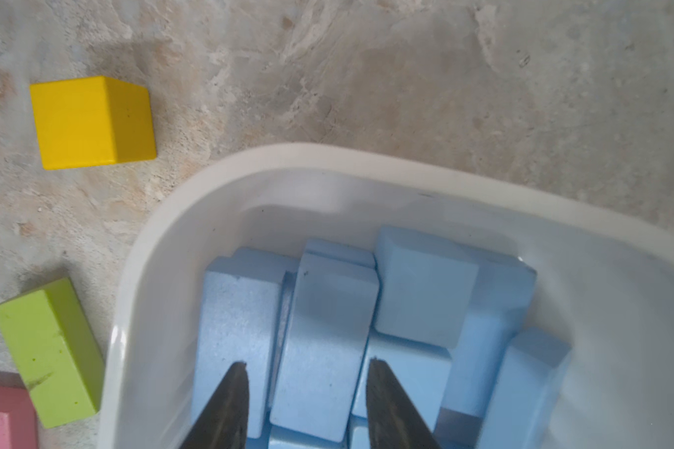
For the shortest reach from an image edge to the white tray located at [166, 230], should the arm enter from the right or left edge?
left
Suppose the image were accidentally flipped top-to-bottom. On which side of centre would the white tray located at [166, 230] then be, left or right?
left
